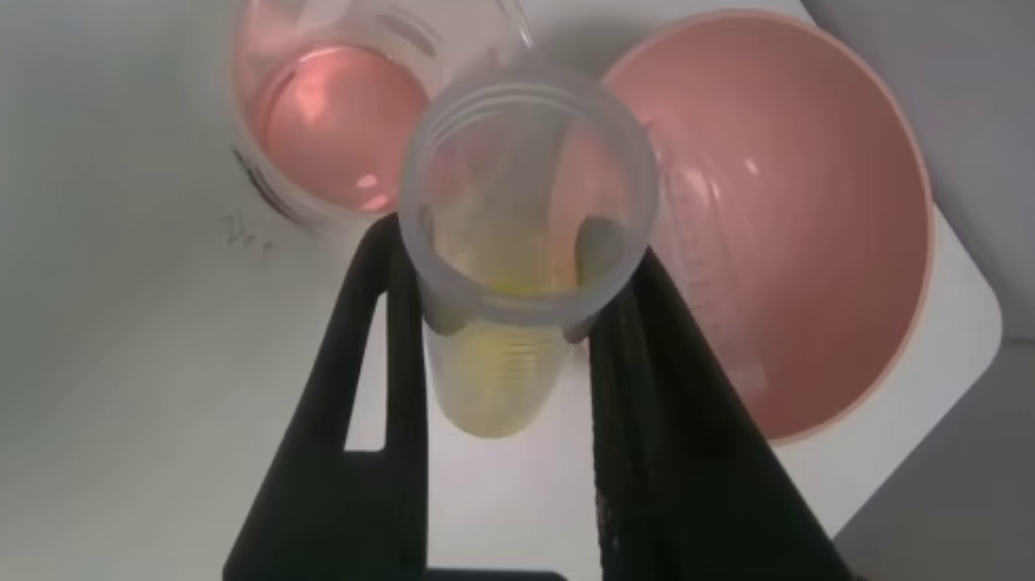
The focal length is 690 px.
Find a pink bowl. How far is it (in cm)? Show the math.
Location: (749, 90)
Edge pixels: (718, 14), (877, 379)
Span in pixels = sqrt((877 - 718)^2 + (379 - 14)^2) = 398 px
True span ≈ 14.3 cm
Depth = focal length * true span / span in pixels = 690 * 14.3 / 398 = 24.8 cm
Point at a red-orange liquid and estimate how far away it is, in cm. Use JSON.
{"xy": [338, 104], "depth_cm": 27.4}
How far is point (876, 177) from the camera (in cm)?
26.4
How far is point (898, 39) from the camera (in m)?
0.304
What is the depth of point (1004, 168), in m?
0.307
